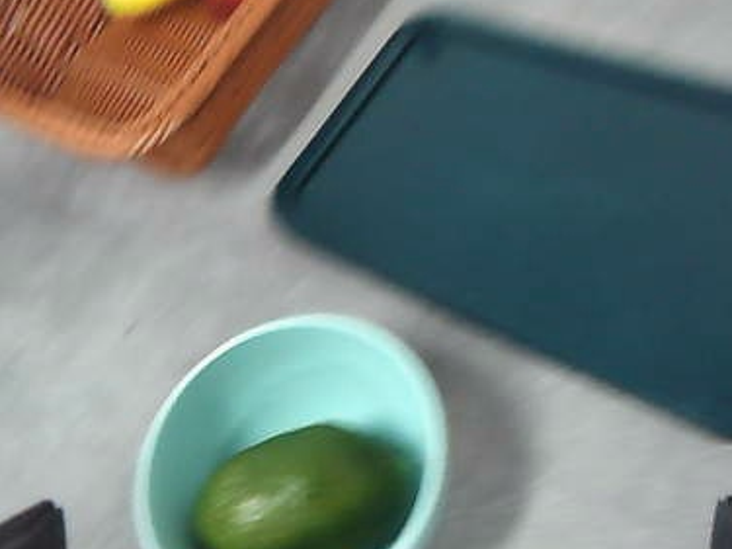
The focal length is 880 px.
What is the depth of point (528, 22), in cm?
47.2
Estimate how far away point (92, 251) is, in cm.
48.3
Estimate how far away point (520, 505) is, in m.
0.348
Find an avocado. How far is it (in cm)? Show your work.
Pixel: (315, 499)
Edges: (199, 545), (404, 463)
Span in pixels = sqrt((404 - 199)^2 + (545 - 463)^2) = 221 px
Actual span ≈ 8.5 cm
Depth = focal length * actual span / span in pixels = 880 * 8.5 / 221 = 33.8 cm
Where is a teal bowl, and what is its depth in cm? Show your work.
Pixel: (301, 372)
Edges: (137, 471), (444, 471)
Span in pixels = 444 - 137 = 307 px
Actual span ≈ 12.0 cm
Depth = focal length * actual span / span in pixels = 880 * 12.0 / 307 = 34.4 cm
